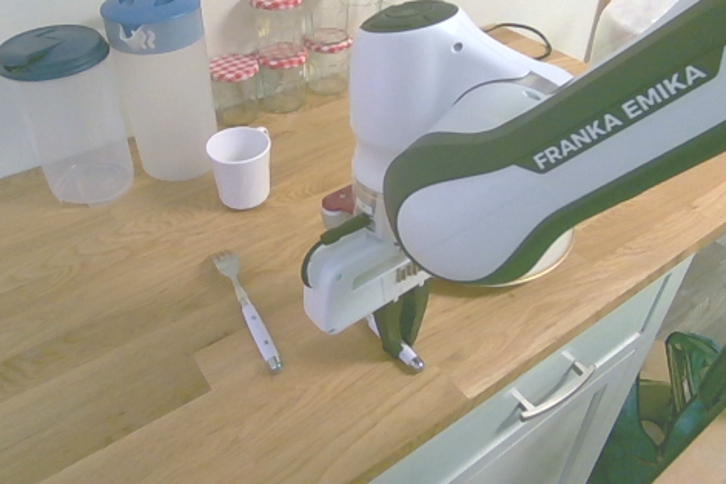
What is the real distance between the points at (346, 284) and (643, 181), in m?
0.256
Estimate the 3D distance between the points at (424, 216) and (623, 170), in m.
0.104
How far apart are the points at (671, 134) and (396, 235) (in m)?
0.240
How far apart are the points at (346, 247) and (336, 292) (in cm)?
3.6
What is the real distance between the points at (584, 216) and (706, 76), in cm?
8.6
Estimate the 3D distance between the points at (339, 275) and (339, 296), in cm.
2.3
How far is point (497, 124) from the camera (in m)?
0.337
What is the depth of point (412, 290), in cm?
56.4
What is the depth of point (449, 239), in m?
0.336
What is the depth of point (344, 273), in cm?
47.9
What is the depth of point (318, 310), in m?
0.498
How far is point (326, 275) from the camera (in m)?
0.477
